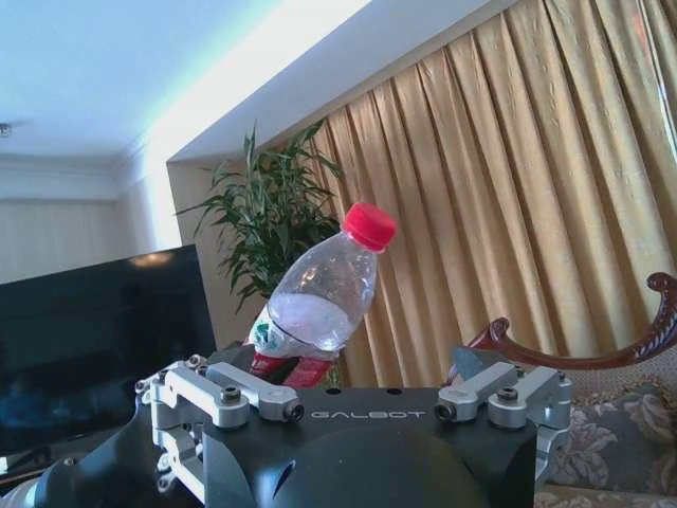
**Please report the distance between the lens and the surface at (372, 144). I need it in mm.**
2638 mm

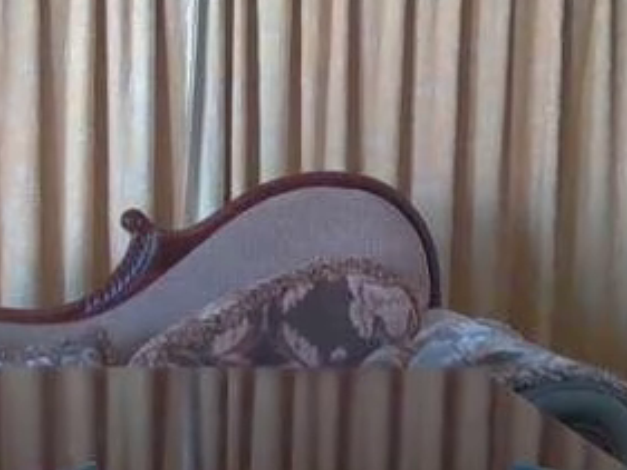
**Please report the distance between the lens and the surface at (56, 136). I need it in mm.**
2739 mm

